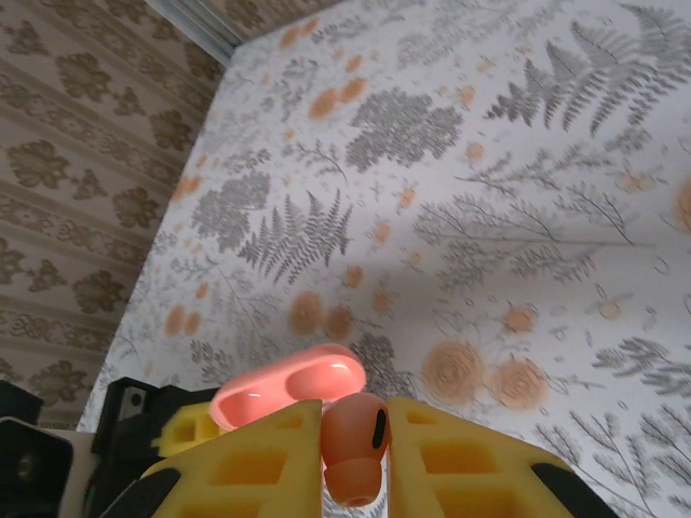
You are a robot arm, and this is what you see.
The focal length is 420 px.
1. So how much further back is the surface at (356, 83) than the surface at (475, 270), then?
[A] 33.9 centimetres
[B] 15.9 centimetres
B
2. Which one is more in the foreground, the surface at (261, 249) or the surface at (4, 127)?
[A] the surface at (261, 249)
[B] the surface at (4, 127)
A
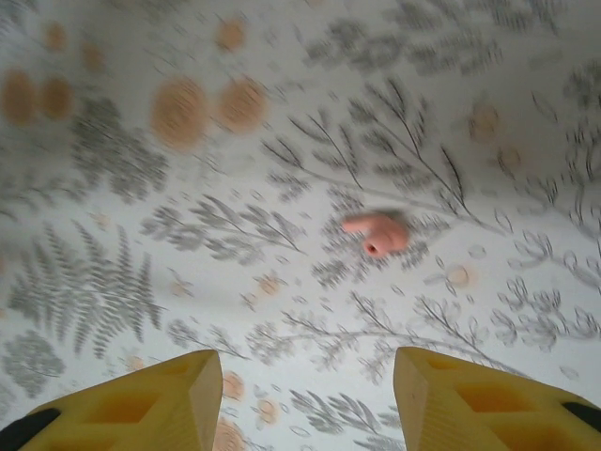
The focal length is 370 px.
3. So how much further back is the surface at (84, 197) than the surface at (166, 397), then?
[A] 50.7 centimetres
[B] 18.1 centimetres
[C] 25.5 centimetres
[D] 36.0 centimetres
B
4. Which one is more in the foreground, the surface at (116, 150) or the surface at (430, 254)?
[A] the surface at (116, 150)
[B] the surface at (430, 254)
B
